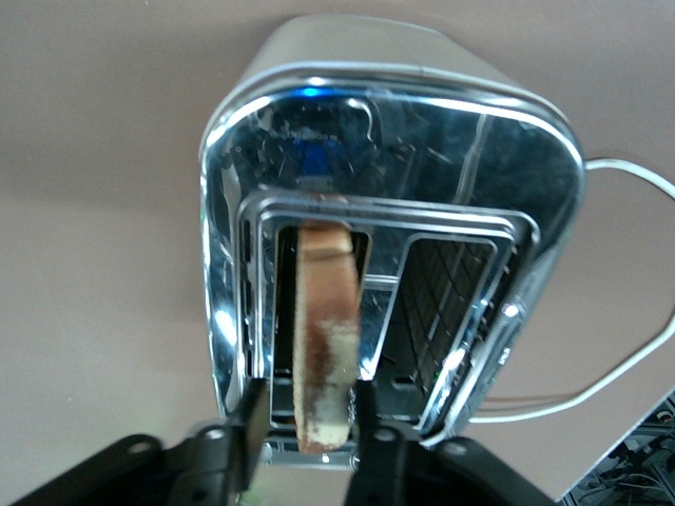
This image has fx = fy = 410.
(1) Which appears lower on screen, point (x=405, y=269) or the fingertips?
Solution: the fingertips
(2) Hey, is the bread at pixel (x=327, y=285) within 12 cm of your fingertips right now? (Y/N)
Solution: Y
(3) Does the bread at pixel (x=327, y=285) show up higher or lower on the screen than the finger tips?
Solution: higher
